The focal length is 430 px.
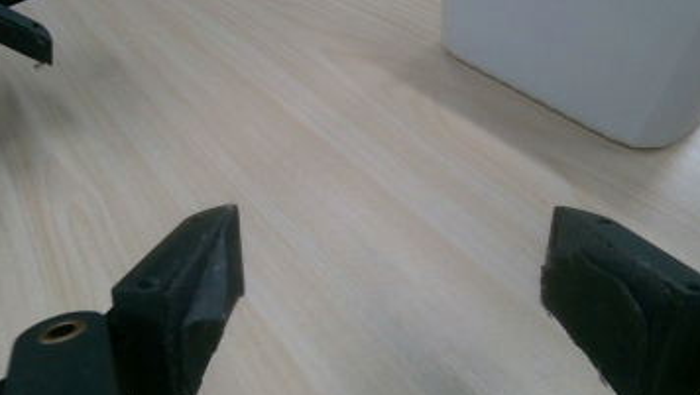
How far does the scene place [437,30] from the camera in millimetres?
281

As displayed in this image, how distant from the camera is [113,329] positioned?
65mm

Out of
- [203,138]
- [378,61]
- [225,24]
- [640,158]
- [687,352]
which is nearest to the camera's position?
[687,352]

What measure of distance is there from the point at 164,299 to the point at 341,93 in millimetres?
207

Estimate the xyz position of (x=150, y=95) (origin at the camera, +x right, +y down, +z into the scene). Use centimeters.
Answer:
(-12.9, -6.6, 27.7)

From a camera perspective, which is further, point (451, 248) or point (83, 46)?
point (83, 46)

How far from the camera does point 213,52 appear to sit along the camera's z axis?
0.299 m

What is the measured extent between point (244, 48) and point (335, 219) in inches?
6.41

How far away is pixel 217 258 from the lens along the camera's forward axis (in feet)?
0.273

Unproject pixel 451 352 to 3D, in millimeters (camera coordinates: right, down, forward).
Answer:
(37, 57, 157)

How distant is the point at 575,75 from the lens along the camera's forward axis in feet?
0.647

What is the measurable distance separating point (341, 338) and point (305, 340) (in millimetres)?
14

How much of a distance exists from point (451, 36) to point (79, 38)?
28.6cm

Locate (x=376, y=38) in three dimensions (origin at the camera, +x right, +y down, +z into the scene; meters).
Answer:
(0.018, -0.106, 0.285)

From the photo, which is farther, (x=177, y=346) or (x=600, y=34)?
(x=600, y=34)

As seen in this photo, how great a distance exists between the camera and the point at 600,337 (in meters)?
0.079

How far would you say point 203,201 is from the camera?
217 millimetres

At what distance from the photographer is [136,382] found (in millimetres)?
67

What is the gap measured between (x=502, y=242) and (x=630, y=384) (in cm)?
11.2

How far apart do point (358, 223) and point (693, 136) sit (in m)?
0.166

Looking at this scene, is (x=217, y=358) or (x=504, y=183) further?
(x=504, y=183)

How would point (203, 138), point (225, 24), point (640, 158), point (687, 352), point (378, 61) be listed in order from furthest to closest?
point (225, 24) > point (378, 61) > point (203, 138) > point (640, 158) > point (687, 352)

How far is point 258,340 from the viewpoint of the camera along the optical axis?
16.9cm
